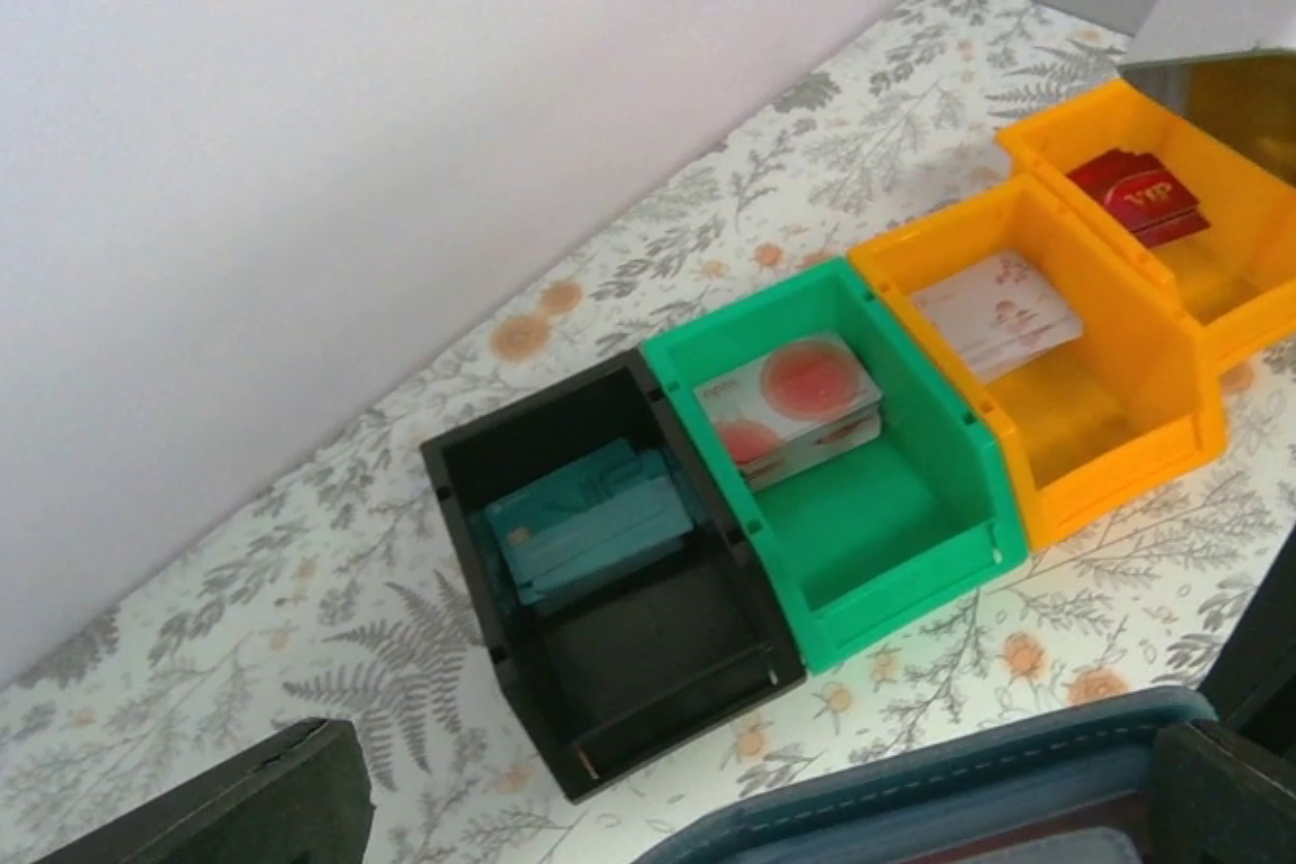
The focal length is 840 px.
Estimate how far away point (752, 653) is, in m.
0.38
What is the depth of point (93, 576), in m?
0.46
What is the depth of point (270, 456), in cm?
50.4
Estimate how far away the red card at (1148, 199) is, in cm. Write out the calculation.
Physical size ≈ 7.6 cm
Edge pixels: (1100, 155), (1187, 235)
Size in pixels = sqrt((1187 - 1100)^2 + (235 - 155)^2) = 118 px
Distance from the camera = focal length * physical size / size in pixels = 840 * 7.6 / 118 = 54.1 cm
